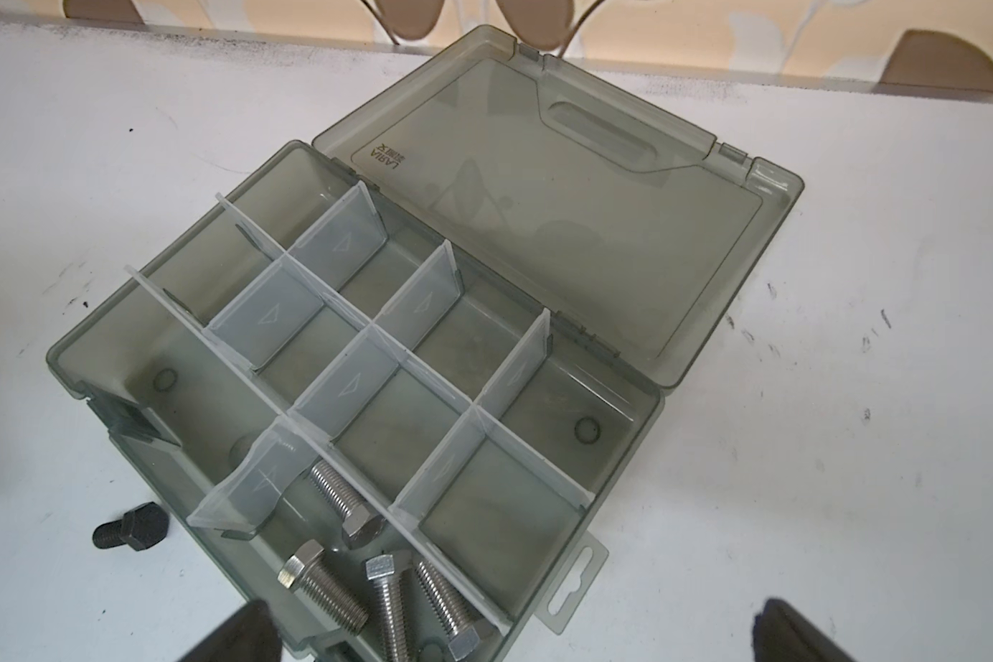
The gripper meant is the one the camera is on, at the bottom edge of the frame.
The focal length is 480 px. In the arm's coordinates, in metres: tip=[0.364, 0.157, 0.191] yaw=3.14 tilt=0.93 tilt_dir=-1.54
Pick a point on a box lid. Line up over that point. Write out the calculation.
Box lid: pixel (616, 212)
Spot straight below the gripper: (525, 617)
Gap right in the picture ≈ 0.070 m
Gap up in the picture ≈ 0.244 m
Picture right, in the arm's axes = (cos(yaw), sin(yaw)) = (cos(3.14), sin(3.14)) = (-1.000, 0.002)
Picture up, in the arm's axes = (-sin(yaw), cos(yaw)) = (-0.002, -1.000)
Move = gap right * picture right + gap up * picture up = 0.070 * (-1.000, 0.002) + 0.244 * (-0.002, -1.000) = (-0.070, -0.244) m
Target = tip + move = (0.364, 0.157) + (-0.070, -0.244) = (0.294, -0.087) m
Length of the move = sqrt((-0.070)^2 + (-0.244)^2) = 0.254 m
Lined up to begin with (within 0.02 m)? 0.254 >= 0.02, so no
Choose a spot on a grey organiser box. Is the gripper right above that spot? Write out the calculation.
Grey organiser box: pixel (444, 302)
Spot straight below the gripper: (525, 617)
Gap right in the picture ≈ -0.050 m
Gap up in the picture ≈ 0.172 m
Picture right, in the arm's axes = (cos(yaw), sin(yaw)) = (cos(3.14), sin(3.14)) = (-1.000, 0.002)
Picture up, in the arm's axes = (-sin(yaw), cos(yaw)) = (-0.002, -1.000)
Move = gap right * picture right + gap up * picture up = -0.050 * (-1.000, 0.002) + 0.172 * (-0.002, -1.000) = (0.050, -0.172) m
Target = tip + move = (0.364, 0.157) + (0.050, -0.172) = (0.414, -0.015) m
Length of the move = sqrt(0.050^2 + (-0.172)^2) = 0.179 m
Lined up (within 0.02 m)? 0.179 >= 0.02, so no
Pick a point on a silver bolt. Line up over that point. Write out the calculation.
Silver bolt: pixel (306, 574)
Spot straight below the gripper: (525, 617)
Gap right in the picture ≈ -0.113 m
Gap up in the picture ≈ 0.019 m
Picture right, in the arm's axes = (cos(yaw), sin(yaw)) = (cos(3.14), sin(3.14)) = (-1.000, 0.002)
Picture up, in the arm's axes = (-sin(yaw), cos(yaw)) = (-0.002, -1.000)
Move = gap right * picture right + gap up * picture up = -0.113 * (-1.000, 0.002) + 0.019 * (-0.002, -1.000) = (0.113, -0.019) m
Target = tip + move = (0.364, 0.157) + (0.113, -0.019) = (0.477, 0.138) m
Length of the move = sqrt(0.113^2 + (-0.019)^2) = 0.115 m
Lined up to begin with (within 0.02 m)? 0.115 >= 0.02, so no
